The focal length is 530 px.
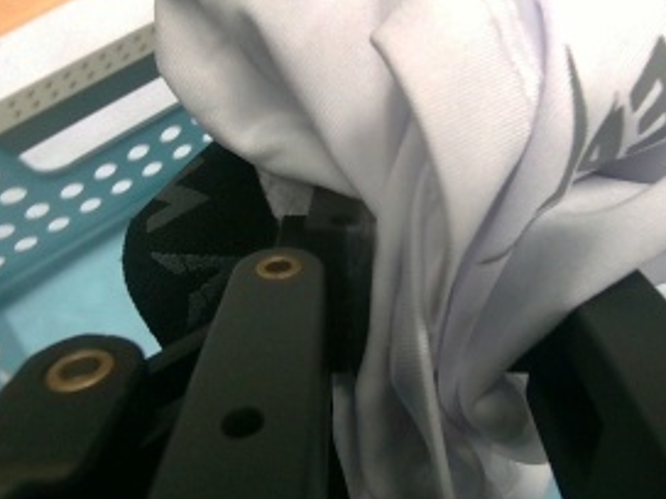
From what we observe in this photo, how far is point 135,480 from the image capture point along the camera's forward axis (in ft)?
0.208

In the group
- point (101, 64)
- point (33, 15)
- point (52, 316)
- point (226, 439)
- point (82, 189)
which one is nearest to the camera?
point (226, 439)

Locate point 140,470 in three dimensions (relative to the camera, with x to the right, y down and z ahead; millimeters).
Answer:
(-22, 26, 64)

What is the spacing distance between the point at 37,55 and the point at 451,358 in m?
0.292

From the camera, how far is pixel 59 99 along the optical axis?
180 millimetres

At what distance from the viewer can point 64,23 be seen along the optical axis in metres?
0.288

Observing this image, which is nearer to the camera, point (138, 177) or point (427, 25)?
point (427, 25)

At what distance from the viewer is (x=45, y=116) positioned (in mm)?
182

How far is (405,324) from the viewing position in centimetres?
7.6

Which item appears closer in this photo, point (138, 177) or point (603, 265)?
point (603, 265)

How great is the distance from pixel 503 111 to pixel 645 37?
1.9cm

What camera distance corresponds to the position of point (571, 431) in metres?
0.070

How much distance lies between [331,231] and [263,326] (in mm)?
22

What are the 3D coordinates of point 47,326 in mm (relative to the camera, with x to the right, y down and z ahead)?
(-126, 34, 246)

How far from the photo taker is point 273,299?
72 millimetres

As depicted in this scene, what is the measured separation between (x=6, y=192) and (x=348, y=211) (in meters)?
0.167

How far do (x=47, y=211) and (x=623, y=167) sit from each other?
0.218 meters

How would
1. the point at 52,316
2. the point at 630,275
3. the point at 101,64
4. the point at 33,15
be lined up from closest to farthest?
the point at 630,275 < the point at 101,64 < the point at 52,316 < the point at 33,15

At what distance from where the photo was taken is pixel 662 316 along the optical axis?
0.066 m

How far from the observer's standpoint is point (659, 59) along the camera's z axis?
60 mm

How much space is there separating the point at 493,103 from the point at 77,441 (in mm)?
57

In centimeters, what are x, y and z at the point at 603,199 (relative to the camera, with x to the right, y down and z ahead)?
(3.6, -0.7, 6.8)
